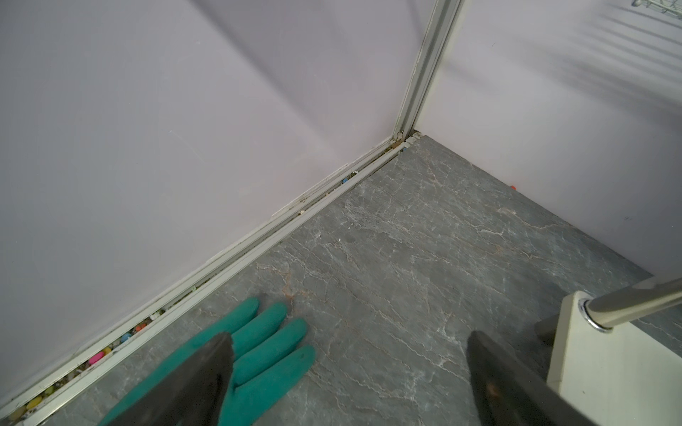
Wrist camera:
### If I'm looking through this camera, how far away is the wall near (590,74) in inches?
About 13.3 inches

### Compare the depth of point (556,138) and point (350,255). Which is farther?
Point (556,138)

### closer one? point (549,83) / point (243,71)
Point (243,71)

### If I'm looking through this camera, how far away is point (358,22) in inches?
About 11.6 inches

